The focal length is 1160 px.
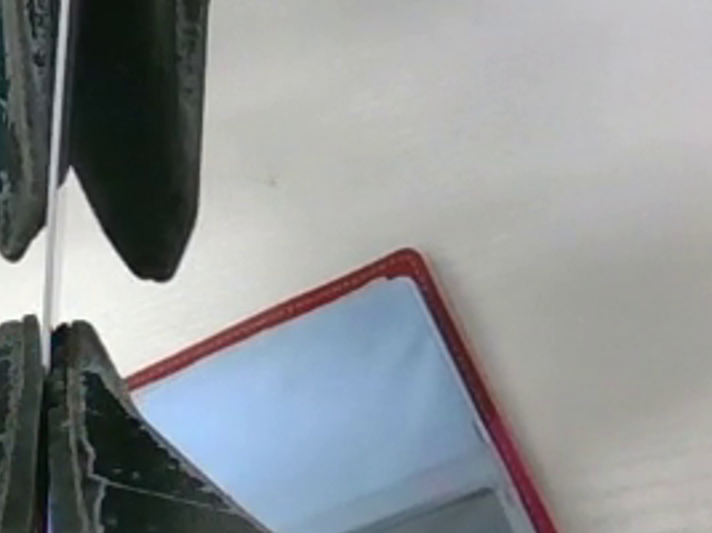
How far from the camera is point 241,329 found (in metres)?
0.349

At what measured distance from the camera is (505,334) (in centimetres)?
33.4

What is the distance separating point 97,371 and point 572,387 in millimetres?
218

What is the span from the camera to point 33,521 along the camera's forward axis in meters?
0.084

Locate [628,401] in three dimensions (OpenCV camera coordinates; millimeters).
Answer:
(65, 33, 316)

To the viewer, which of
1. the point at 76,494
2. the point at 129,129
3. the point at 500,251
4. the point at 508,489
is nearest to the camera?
the point at 76,494

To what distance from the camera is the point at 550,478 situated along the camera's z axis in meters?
0.311

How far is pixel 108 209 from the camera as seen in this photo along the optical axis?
0.562 feet

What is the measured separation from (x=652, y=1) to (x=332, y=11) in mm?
102

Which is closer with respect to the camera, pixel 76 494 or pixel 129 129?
pixel 76 494

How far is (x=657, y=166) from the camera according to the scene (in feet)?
1.140

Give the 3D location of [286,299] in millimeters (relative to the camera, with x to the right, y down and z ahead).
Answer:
(-22, 10, 358)

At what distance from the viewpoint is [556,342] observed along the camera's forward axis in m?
0.329

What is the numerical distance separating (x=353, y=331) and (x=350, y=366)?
1.0cm

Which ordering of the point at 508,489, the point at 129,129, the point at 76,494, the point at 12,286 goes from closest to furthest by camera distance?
the point at 76,494
the point at 129,129
the point at 508,489
the point at 12,286

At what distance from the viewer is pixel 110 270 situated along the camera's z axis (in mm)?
382

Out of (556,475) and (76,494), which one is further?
(556,475)

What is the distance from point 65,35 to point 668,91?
0.789ft

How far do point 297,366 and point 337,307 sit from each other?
0.021 m

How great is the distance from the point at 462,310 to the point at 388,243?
3.3 cm

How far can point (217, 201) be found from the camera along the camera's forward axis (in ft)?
1.261

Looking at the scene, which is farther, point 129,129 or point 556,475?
point 556,475

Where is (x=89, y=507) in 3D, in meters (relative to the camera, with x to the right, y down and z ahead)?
(-0.020, 0.018, 0.085)
